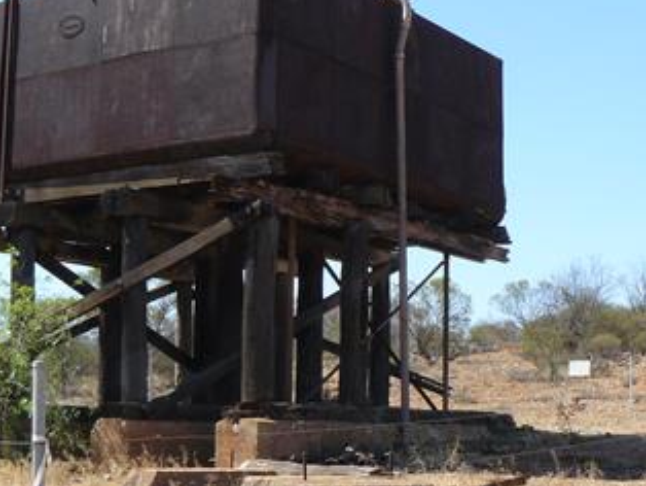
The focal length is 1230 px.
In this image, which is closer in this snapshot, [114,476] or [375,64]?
[114,476]

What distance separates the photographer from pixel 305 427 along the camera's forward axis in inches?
608

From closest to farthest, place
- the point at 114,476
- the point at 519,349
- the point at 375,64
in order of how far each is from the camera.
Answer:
the point at 114,476, the point at 375,64, the point at 519,349

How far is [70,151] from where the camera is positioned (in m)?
17.7

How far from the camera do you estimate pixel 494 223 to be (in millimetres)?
21740

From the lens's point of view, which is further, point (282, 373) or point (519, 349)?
point (519, 349)

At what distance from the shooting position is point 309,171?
1734cm

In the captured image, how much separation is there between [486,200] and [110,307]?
6598mm

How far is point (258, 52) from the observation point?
16.1 m

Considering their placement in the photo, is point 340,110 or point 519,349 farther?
point 519,349

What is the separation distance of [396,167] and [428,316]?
34212 millimetres

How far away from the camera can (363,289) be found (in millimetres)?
18575

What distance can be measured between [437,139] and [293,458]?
656cm

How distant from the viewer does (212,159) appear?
16.3 meters

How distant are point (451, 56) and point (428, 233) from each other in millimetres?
2913

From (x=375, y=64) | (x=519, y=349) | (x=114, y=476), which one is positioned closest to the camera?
(x=114, y=476)

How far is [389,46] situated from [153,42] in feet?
11.9

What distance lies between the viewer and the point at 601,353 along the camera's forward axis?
50155 mm

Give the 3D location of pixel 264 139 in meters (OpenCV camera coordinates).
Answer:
(-0.76, -1.34, 15.92)

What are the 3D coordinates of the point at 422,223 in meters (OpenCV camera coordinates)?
(1.60, -0.31, 19.75)

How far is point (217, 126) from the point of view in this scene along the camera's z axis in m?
16.2

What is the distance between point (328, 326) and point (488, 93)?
27.2 metres

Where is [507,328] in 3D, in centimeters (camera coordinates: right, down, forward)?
(966, 448, 6464)
